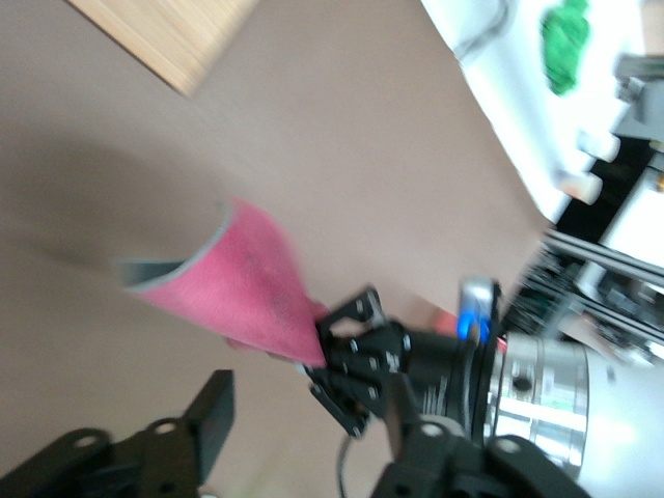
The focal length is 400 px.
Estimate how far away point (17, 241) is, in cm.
43.6
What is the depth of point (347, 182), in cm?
68.0
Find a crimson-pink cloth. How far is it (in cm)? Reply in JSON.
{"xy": [241, 289], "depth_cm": 25.5}
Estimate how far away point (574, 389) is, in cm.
24.1
